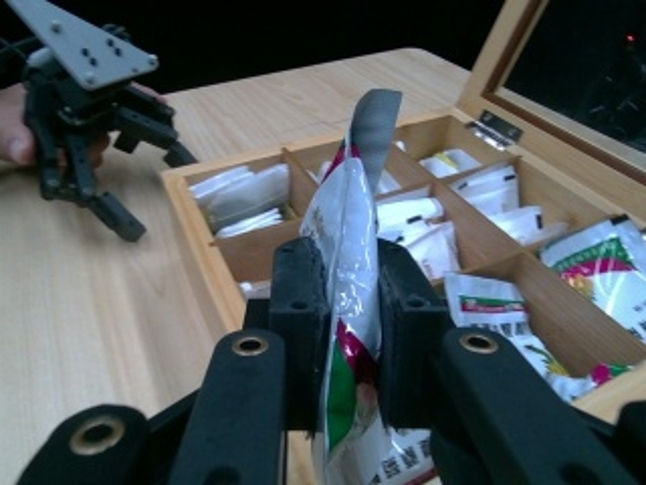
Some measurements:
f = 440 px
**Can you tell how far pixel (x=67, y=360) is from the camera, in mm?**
249 mm

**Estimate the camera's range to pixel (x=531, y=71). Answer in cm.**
30.7 cm

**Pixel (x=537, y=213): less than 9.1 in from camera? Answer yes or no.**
no

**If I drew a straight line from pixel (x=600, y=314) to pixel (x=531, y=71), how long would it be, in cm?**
18.8 cm

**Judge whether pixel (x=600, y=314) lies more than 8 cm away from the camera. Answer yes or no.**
yes

